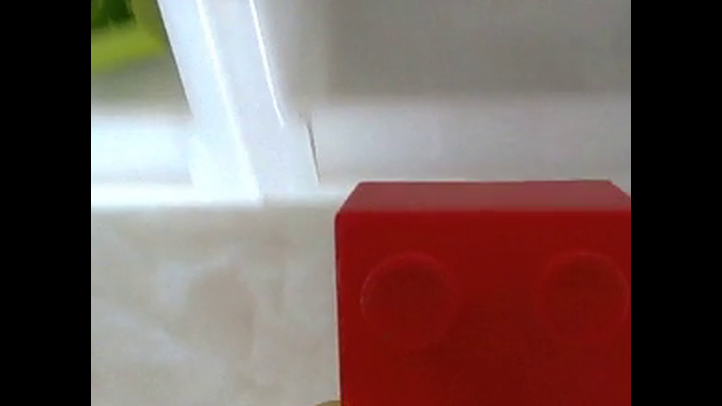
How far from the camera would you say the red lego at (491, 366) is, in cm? 7.1 cm
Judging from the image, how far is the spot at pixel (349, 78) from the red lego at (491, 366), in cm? 15.5 cm
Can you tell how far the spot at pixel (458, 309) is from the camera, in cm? 7.0 cm
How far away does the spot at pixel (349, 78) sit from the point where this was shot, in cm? 21.6 cm
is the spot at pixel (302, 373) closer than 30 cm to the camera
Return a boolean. true
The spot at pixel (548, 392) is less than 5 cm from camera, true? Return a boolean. false
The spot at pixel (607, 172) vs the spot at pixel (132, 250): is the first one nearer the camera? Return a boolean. true
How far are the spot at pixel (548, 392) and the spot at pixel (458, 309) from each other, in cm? 1.2 cm
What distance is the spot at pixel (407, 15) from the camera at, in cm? 21.7 cm
